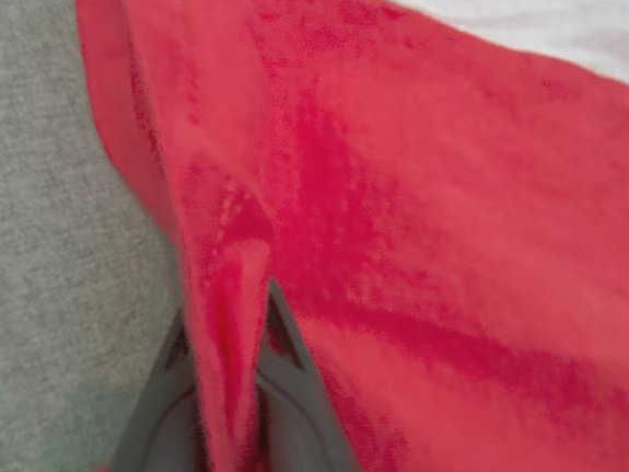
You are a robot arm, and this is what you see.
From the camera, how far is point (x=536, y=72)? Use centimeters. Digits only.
14.9
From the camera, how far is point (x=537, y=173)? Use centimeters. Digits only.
14.2
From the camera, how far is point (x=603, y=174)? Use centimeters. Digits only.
14.7
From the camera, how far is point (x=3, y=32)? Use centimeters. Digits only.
10.0
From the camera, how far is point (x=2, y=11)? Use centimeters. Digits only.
10.2
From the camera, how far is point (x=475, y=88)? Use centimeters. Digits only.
14.4
